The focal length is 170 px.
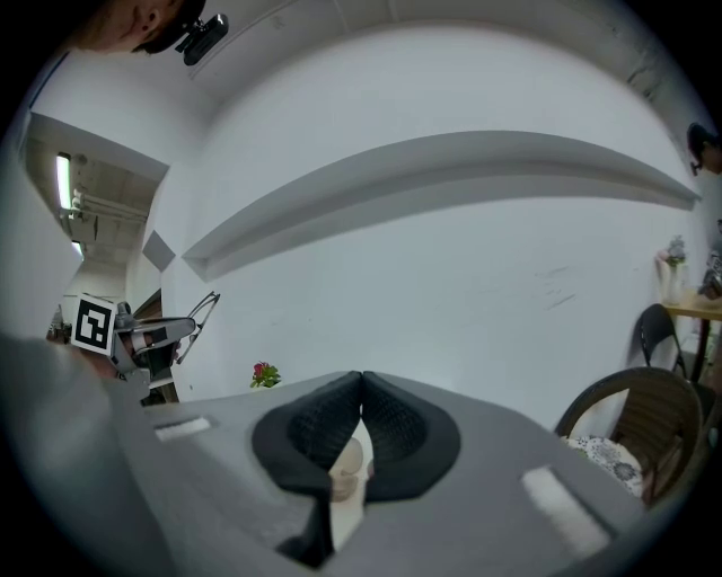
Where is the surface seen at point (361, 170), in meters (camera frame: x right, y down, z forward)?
(-0.003, -0.368, 0.479)

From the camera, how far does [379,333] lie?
54.0 cm

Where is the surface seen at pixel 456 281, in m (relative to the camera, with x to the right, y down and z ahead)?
(0.287, -0.016, 0.482)

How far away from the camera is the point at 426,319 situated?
502 mm

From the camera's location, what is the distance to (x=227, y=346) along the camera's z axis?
0.761m

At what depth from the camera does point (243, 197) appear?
53.5 centimetres

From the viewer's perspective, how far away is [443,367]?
1.577 ft

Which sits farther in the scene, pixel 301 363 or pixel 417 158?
pixel 301 363

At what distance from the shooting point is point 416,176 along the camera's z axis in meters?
0.520

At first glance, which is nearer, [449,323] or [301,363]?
[449,323]

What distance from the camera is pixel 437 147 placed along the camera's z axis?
1.296 feet

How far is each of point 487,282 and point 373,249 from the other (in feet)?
1.237

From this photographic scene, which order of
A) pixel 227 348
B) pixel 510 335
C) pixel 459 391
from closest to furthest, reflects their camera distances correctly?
1. pixel 510 335
2. pixel 459 391
3. pixel 227 348

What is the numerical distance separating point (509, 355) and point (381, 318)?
1.445 ft

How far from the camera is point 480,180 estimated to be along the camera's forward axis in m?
0.461

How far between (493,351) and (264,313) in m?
0.875

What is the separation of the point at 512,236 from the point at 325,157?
638 mm

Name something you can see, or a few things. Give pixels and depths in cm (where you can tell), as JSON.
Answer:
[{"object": "glasses case", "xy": [345, 461]}, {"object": "flower", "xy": [266, 374], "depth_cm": 54.1}]
